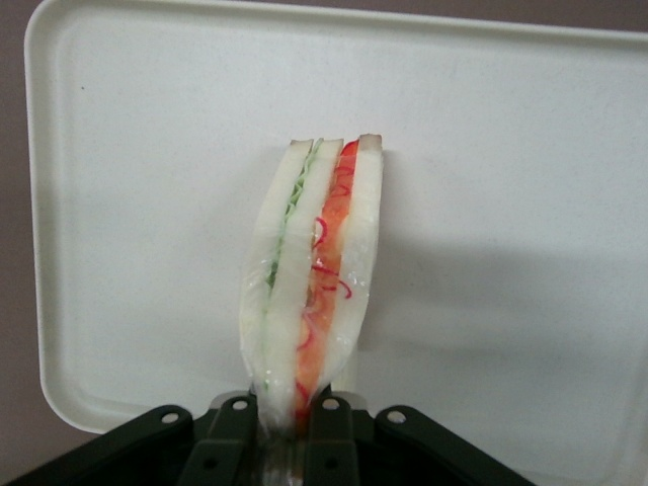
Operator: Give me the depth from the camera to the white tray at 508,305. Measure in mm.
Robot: 224 mm
